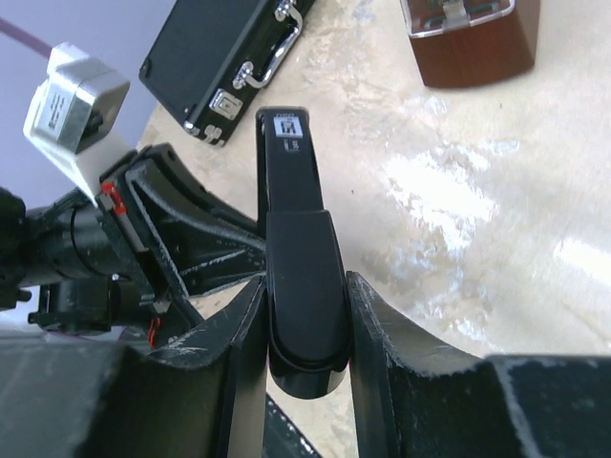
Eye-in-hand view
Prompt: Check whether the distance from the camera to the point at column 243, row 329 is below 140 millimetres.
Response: Yes.

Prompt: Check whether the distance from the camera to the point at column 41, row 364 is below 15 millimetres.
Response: No.

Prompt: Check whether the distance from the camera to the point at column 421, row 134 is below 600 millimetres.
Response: Yes.

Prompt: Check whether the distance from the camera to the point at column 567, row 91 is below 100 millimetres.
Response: No.

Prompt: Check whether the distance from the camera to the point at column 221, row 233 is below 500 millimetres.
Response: Yes.

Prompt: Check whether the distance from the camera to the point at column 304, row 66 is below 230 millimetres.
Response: No.

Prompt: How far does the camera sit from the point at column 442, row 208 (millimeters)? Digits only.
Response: 333

